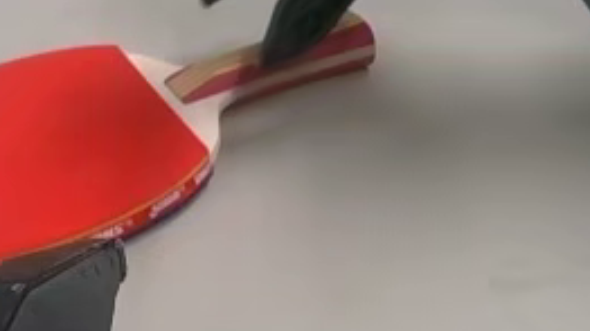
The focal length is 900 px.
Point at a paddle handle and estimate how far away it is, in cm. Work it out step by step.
Pixel: (233, 75)
Opposite edges: (179, 98), (372, 35)
Size in the image = √((372 − 179)² + (98 − 35)²) = 203 px
Actual size ≈ 9.8 cm
Depth = focal length × actual size / size in the image = 900 × 9.8 / 203 = 43.4 cm
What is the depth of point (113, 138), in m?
0.39
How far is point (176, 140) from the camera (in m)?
0.38
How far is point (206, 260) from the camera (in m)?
0.33
